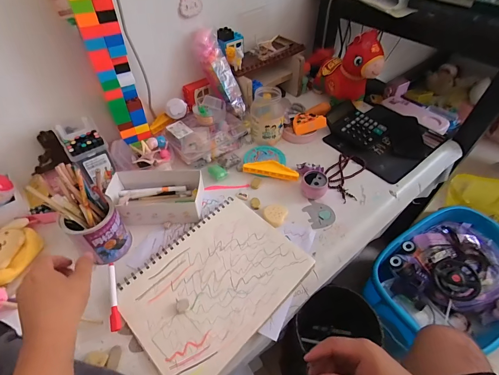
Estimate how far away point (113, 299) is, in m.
0.43
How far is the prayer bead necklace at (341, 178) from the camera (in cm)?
64.2
